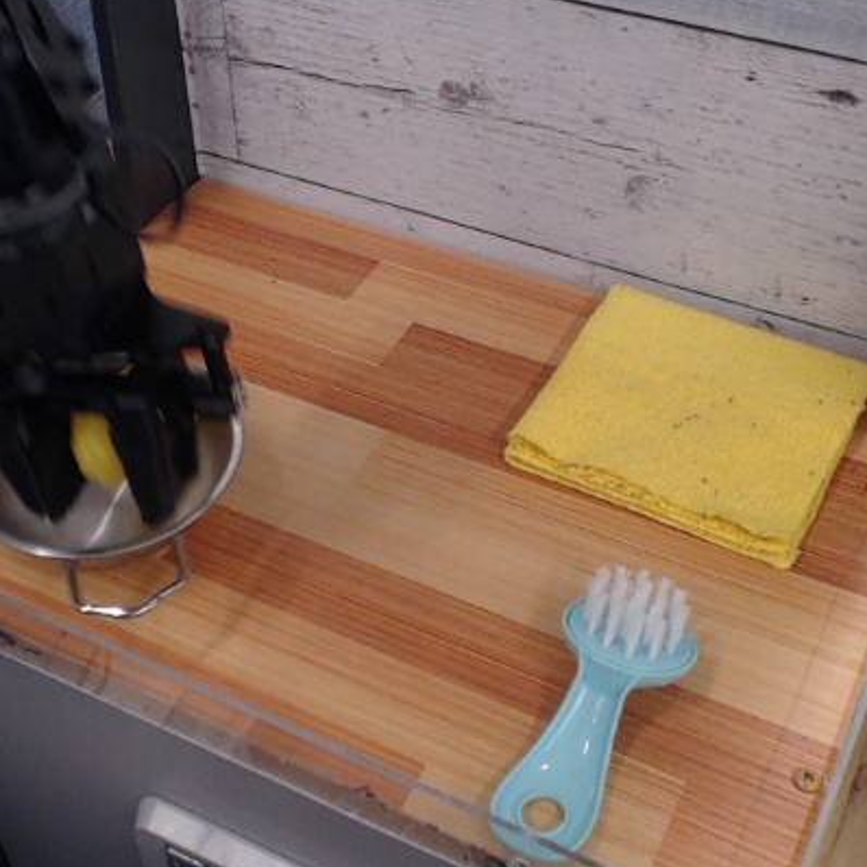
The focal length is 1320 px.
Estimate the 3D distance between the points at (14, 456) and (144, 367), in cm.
5.4
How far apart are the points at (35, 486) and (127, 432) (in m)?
0.045
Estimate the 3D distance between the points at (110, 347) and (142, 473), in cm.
4.2
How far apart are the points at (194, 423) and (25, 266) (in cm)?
7.6
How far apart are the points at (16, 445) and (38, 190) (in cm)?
8.7
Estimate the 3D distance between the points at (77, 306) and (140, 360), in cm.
2.6
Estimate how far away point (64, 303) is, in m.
0.360
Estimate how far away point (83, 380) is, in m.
0.390
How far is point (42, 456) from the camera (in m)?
0.408
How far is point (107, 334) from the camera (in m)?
0.374
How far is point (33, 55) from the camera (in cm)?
32.1
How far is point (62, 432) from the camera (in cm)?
41.9
